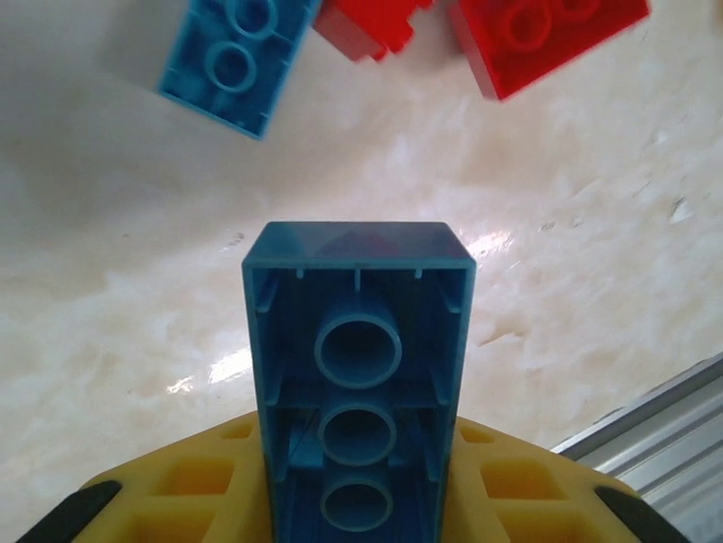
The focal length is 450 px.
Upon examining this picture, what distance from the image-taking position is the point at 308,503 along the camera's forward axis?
8.4cm

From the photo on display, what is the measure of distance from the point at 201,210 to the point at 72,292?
0.171 ft

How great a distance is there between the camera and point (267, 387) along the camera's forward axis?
7.0 cm

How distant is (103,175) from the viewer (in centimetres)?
14.5

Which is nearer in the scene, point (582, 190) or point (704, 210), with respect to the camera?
point (582, 190)

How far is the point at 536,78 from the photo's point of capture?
13.5 cm

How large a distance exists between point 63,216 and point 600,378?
0.853ft

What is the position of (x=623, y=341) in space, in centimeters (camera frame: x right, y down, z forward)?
(14.5, 3.5, 23.7)

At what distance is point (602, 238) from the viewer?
0.698 feet

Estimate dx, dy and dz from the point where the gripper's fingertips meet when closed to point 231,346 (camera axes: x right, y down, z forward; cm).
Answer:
(-4.9, -0.6, 8.0)

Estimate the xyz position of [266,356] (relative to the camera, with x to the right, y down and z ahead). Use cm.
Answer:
(-1.4, 1.3, 6.8)

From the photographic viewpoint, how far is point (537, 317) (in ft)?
0.705

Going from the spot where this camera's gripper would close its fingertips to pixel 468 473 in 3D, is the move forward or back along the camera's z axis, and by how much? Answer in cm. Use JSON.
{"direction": "back", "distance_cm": 2.7}

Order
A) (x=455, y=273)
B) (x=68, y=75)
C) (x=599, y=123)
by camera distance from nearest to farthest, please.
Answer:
(x=455, y=273)
(x=68, y=75)
(x=599, y=123)

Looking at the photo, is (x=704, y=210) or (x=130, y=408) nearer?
(x=130, y=408)

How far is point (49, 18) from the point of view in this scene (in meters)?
0.129

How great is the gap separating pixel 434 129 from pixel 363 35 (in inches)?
2.07

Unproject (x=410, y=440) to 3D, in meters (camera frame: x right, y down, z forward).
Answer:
(0.010, 0.031, 0.082)

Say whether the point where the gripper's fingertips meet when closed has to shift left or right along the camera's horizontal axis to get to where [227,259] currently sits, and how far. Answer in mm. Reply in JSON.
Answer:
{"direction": "left", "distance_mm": 47}

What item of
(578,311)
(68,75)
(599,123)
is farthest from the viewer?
(578,311)

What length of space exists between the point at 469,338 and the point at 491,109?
100 millimetres

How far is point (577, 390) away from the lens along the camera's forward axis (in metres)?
0.238

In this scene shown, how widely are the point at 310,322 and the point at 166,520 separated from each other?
0.117 ft

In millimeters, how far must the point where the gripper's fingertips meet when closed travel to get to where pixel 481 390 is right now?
141

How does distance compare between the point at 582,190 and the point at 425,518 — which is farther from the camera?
the point at 582,190

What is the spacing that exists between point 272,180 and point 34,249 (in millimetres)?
82

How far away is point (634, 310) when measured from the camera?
9.18 inches
